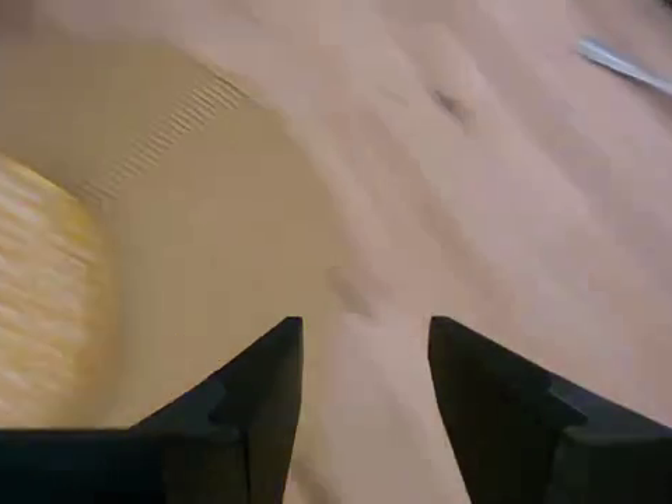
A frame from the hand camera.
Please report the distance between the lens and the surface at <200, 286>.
About 26.8 centimetres
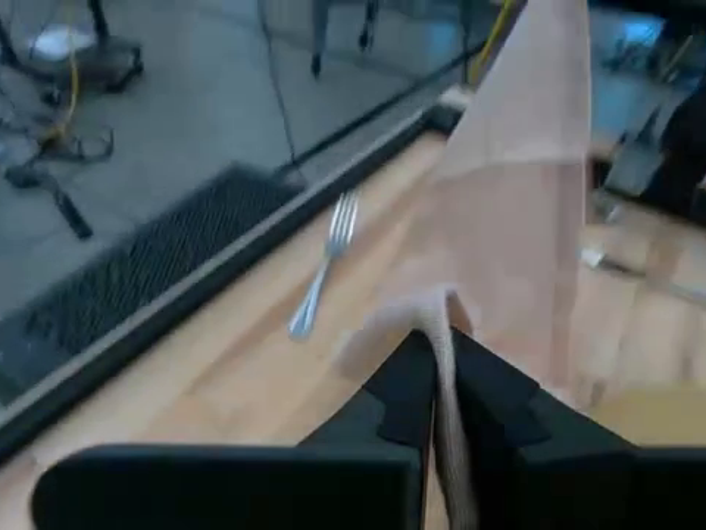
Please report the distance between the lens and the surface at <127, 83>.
About 267.8 centimetres
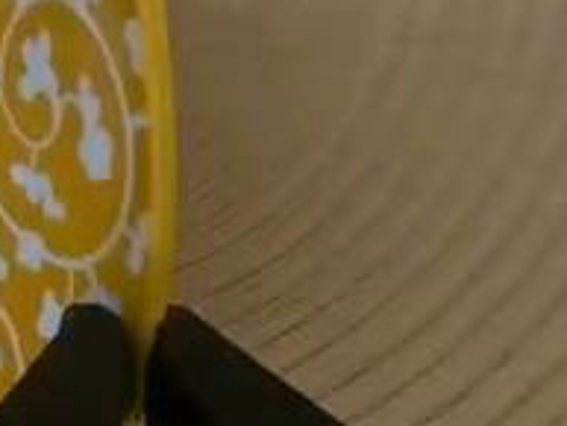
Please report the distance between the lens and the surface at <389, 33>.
About 15.6 centimetres
